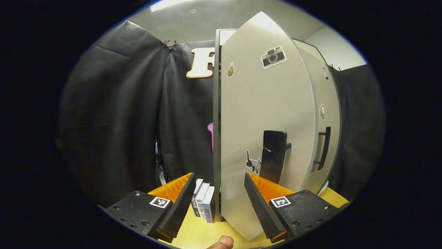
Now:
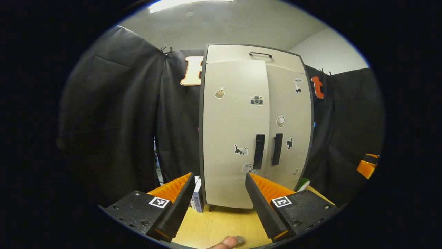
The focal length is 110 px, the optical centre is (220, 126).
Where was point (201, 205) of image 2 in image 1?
[212, 216]
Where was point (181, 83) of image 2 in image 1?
[187, 75]
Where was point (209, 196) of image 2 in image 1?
[223, 208]
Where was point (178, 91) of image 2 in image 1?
[183, 85]
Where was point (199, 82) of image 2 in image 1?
[208, 74]
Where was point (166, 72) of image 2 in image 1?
[170, 65]
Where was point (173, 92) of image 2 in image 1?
[178, 87]
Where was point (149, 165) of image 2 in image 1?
[150, 168]
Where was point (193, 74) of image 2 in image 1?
[201, 65]
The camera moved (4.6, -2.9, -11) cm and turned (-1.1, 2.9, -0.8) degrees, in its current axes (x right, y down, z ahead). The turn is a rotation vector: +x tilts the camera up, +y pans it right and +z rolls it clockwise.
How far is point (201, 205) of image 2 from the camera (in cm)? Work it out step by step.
Match in image 1: (212, 216)
Lens distortion: too large to triangulate
Depth ≈ 49.2 cm
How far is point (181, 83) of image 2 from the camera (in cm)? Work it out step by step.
Match in image 1: (187, 75)
Lens distortion: too large to triangulate
Depth ≈ 71.8 cm
